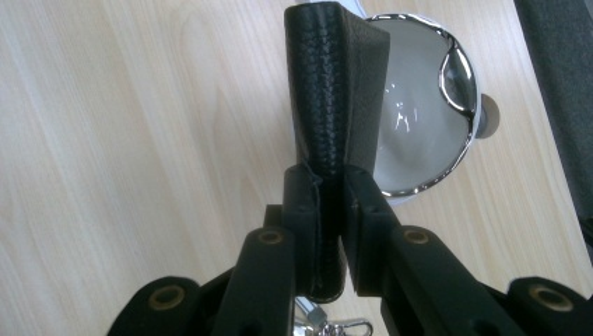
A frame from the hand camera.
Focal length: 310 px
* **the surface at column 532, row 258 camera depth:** 0.341 metres.
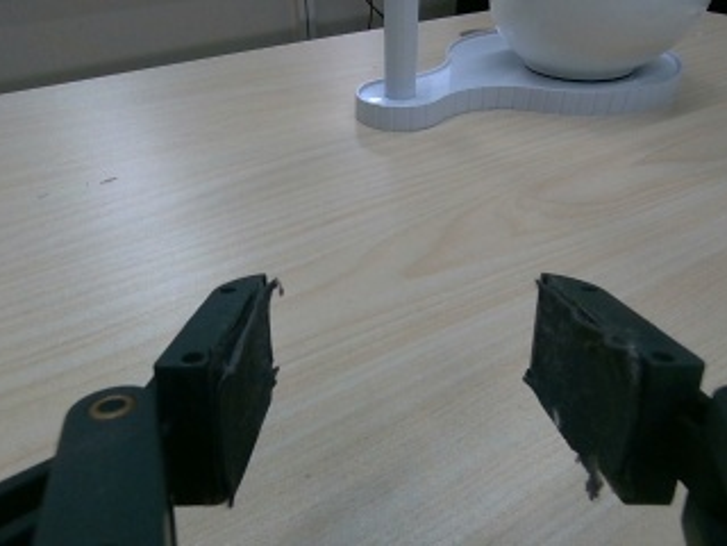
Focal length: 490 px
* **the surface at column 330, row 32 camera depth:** 1.472 metres.
